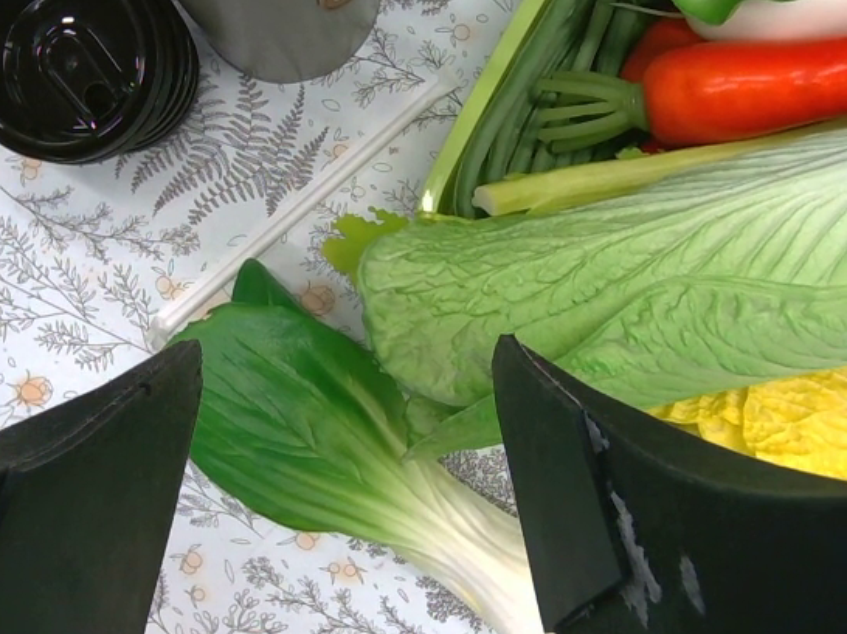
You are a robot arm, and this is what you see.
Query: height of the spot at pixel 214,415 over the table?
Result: ~0.066 m
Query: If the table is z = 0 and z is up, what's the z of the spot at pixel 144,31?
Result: ~0.093 m
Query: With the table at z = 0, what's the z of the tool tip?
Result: ~0.192 m
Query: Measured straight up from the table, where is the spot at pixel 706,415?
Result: ~0.104 m
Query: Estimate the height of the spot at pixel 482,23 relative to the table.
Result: ~0.000 m
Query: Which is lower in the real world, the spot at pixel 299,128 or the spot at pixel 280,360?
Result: the spot at pixel 299,128
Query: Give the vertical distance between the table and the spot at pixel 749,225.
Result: ~0.149 m
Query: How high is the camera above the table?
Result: ~0.341 m
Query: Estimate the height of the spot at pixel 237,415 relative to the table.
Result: ~0.067 m
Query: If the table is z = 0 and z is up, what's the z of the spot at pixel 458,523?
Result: ~0.049 m
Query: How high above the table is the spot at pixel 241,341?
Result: ~0.067 m
